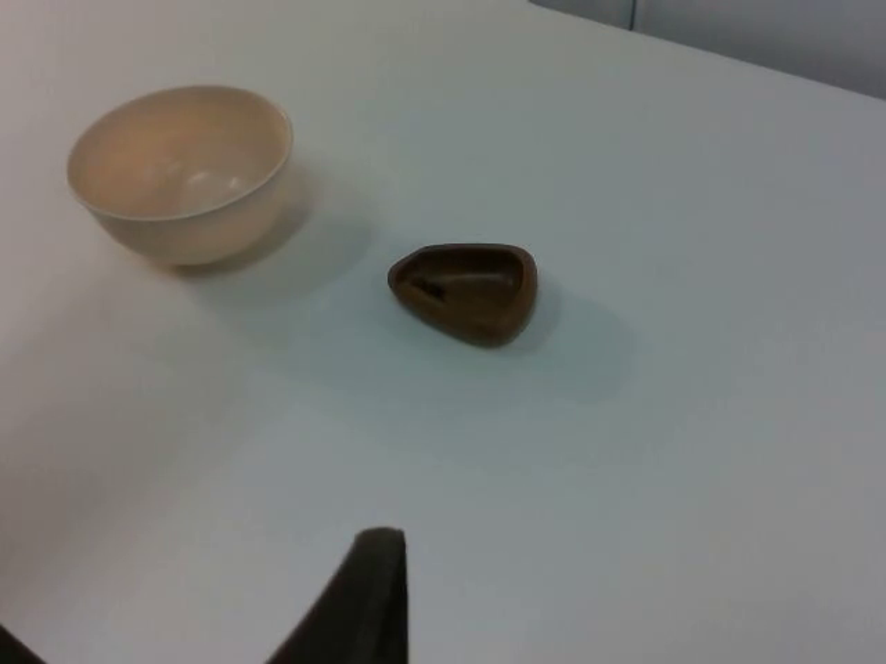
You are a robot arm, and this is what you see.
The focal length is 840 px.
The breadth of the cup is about 8.8 cm.
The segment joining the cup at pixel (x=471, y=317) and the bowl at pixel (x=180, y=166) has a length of 26.2 cm.
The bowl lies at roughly 61.7 cm from the camera.
